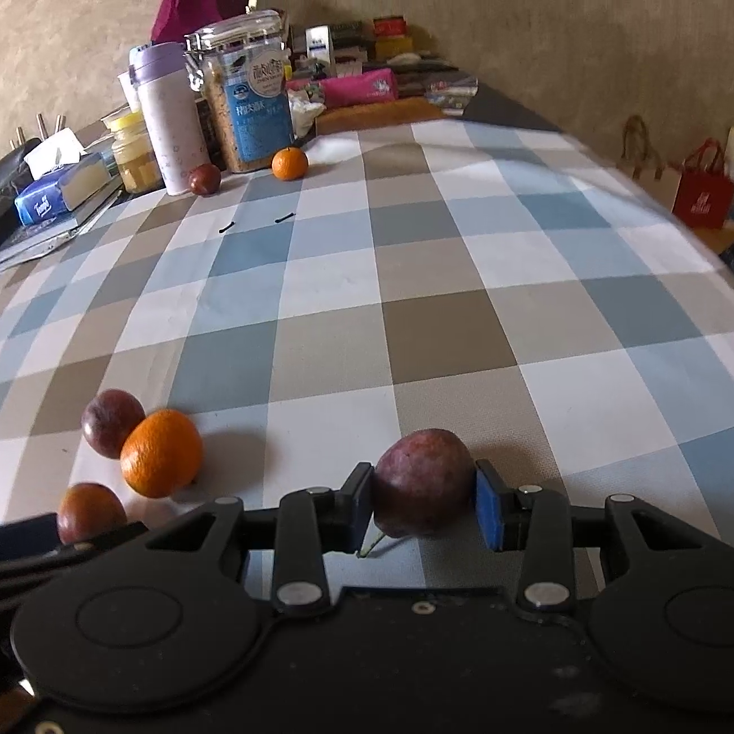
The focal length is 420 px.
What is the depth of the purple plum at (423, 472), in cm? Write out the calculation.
Actual size ≈ 3.3 cm
Endpoints: (421, 430), (427, 534)
Size in pixels = √((427 − 421)² + (534 − 430)²) = 104 px
Depth = focal length × actual size / size in pixels = 420 × 3.3 / 104 = 13.3 cm
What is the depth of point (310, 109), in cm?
49.3
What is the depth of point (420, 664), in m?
0.044
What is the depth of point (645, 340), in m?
0.218
